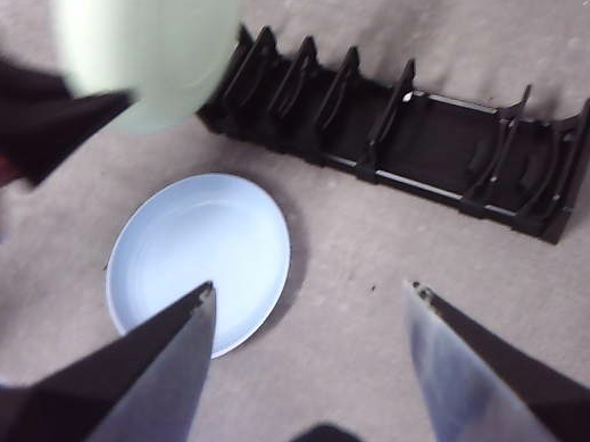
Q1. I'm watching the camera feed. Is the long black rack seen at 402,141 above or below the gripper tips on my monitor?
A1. above

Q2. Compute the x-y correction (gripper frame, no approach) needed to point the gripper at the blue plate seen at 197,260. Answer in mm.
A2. 130 mm to the left and 191 mm down

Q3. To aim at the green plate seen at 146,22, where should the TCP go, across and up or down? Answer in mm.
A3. 122 mm to the left and 56 mm up

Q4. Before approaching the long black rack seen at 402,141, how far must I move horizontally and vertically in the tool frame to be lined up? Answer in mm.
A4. 89 mm to the right and 70 mm down

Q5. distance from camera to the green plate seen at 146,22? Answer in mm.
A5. ~363 mm

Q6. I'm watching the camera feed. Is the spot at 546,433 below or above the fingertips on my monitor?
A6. below

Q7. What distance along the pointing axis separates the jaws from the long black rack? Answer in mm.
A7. ~410 mm

